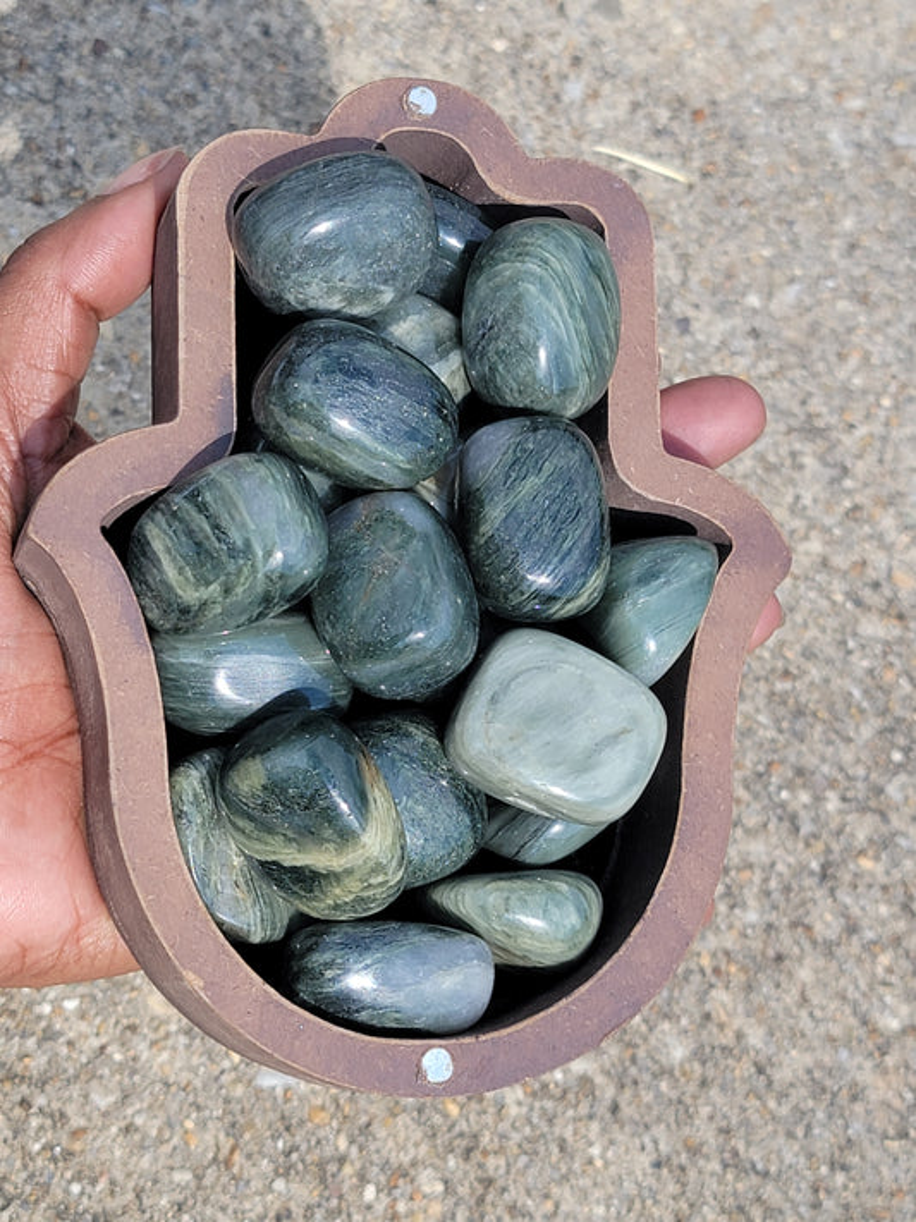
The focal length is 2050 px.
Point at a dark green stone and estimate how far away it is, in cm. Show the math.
Position in the image: (396, 597)
Endpoints: (375, 494), (416, 698)
Size in the image = sqrt((416 - 375)^2 + (698 - 494)^2) = 208 px
True size: about 3.2 cm
Distance = focal length * true size / size in the image = 2050 * 3.2 / 208 = 31.5 cm
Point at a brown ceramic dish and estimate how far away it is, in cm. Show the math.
Position in the image: (201, 430)
Endpoints: (346, 100), (435, 1090)
Size in the image = sqrt((435 - 346)^2 + (1090 - 100)^2) = 994 px
True size: about 15.4 cm
Distance = focal length * true size / size in the image = 2050 * 15.4 / 994 = 31.8 cm
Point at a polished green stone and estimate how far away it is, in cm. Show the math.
Position in the image: (555, 729)
Endpoints: (463, 695), (653, 767)
Size in the image = sqrt((653 - 463)^2 + (767 - 695)^2) = 203 px
True size: about 3.1 cm
Distance = focal length * true size / size in the image = 2050 * 3.1 / 203 = 31.3 cm
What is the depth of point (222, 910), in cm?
30.9
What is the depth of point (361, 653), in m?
0.31
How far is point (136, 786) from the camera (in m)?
0.30
